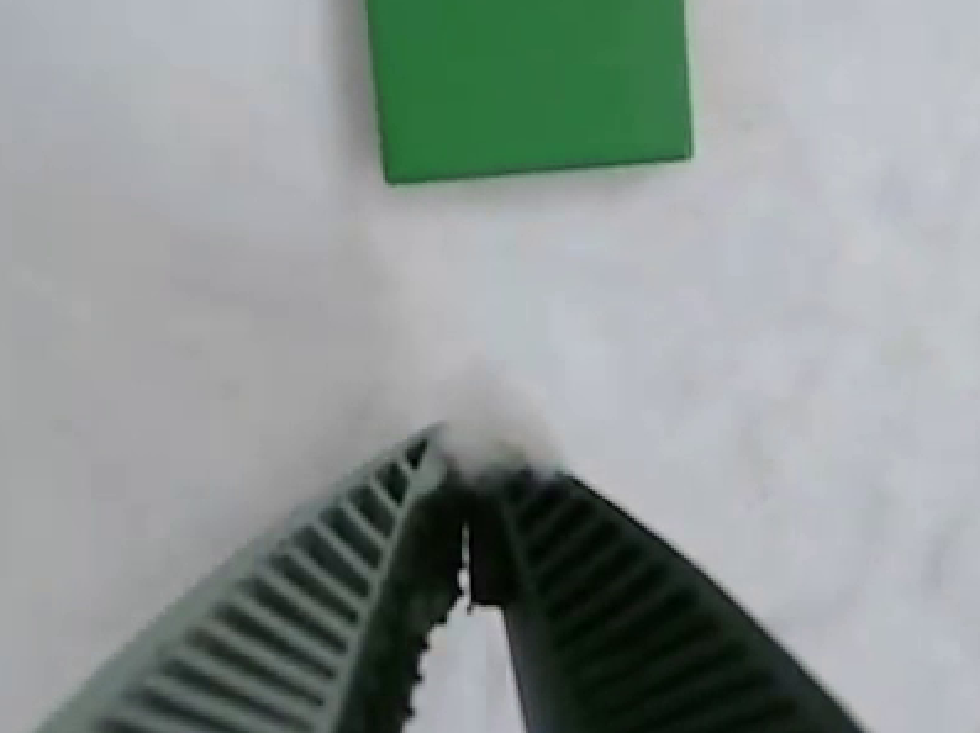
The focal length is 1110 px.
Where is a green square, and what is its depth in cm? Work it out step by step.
Pixel: (522, 8)
Opposite edges: (367, 26), (685, 0)
Size in pixels = sqrt((685 - 367)^2 + (26 - 0)^2) = 319 px
Actual size: about 3.5 cm
Distance from the camera = focal length * actual size / size in pixels = 1110 * 3.5 / 319 = 12.2 cm
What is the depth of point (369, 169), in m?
0.14
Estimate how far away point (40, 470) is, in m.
0.14
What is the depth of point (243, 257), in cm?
13.8
